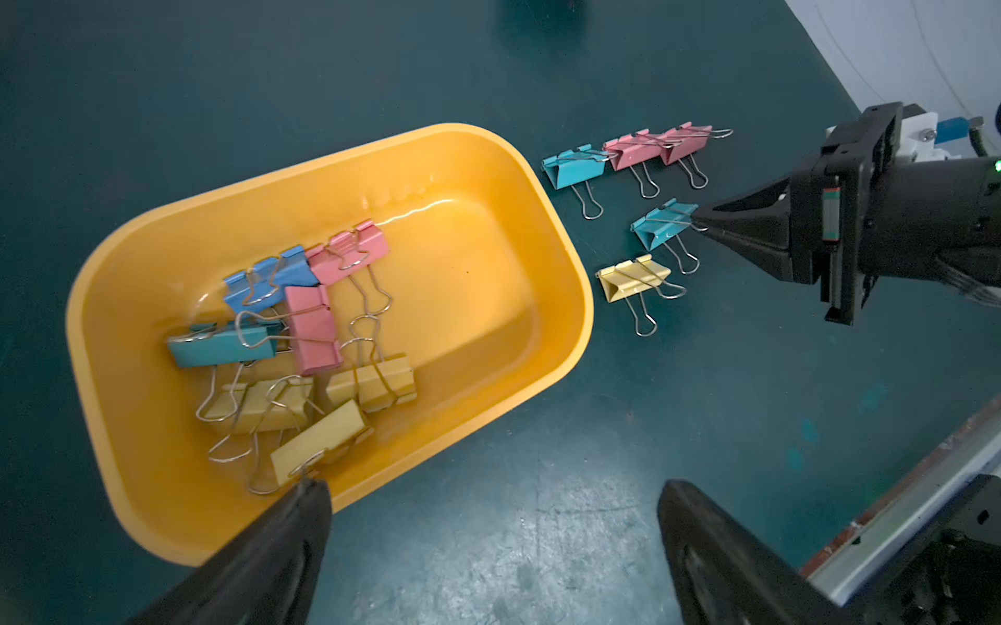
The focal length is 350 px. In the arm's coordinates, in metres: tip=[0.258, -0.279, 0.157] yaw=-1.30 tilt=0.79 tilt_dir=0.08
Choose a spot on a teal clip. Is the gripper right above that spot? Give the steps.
Teal clip: pixel (662, 226)
Going straight down, the gripper lands at: (455, 454)
Gap right in the picture ≈ 0.162 m
Gap up in the picture ≈ 0.162 m
Picture right, in the arm's axes = (cos(yaw), sin(yaw)) = (cos(-1.30), sin(-1.30)) = (0.267, -0.964)
Picture up, in the arm's axes = (-sin(yaw), cos(yaw)) = (0.964, 0.267)
Move = gap right × picture right + gap up × picture up = 0.162 × (0.267, -0.964) + 0.162 × (0.964, 0.267) = (0.199, -0.113) m
Goal = tip + move = (0.258, -0.279) + (0.199, -0.113) = (0.457, -0.392) m
Distance to move = √(0.199² + (-0.113)²) = 0.229 m
Lined up (within 0.02 m)? 0.229 ≥ 0.02, so no
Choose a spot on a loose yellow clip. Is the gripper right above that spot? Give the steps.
Loose yellow clip: pixel (633, 278)
Going straight down, the gripper lands at: (455, 454)
Gap right in the picture ≈ 0.131 m
Gap up in the picture ≈ 0.117 m
Picture right, in the arm's axes = (cos(yaw), sin(yaw)) = (cos(-1.30), sin(-1.30)) = (0.267, -0.964)
Picture up, in the arm's axes = (-sin(yaw), cos(yaw)) = (0.964, 0.267)
Move = gap right × picture right + gap up × picture up = 0.131 × (0.267, -0.964) + 0.117 × (0.964, 0.267) = (0.148, -0.095) m
Goal = tip + move = (0.258, -0.279) + (0.148, -0.095) = (0.406, -0.374) m
Distance to move = √(0.148² + (-0.095)²) = 0.176 m
Lined up (within 0.02 m)? 0.176 ≥ 0.02, so no
